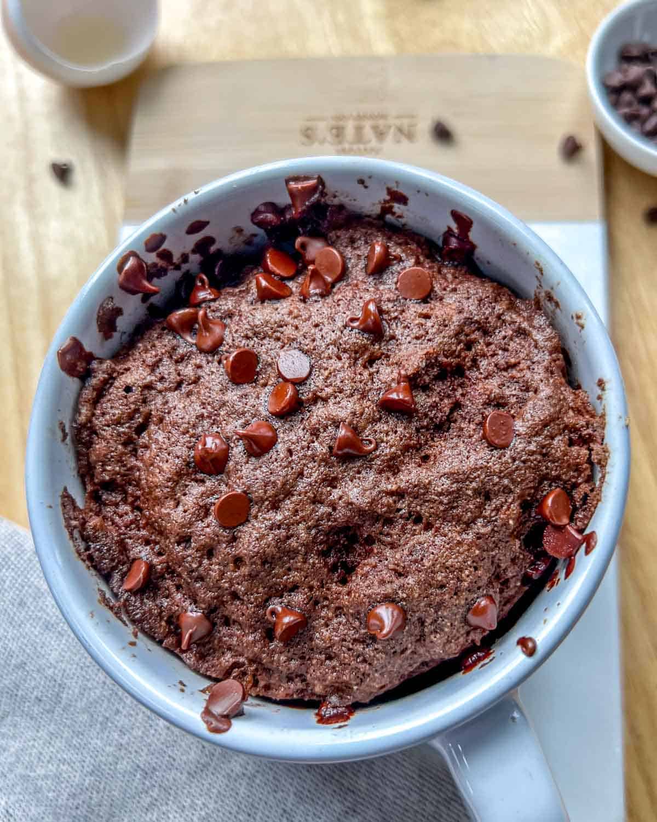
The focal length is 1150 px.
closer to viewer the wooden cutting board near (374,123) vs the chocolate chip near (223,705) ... the chocolate chip
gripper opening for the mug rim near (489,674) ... 10 cm
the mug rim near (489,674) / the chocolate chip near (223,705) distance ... 5 cm
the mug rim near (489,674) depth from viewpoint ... 19 cm
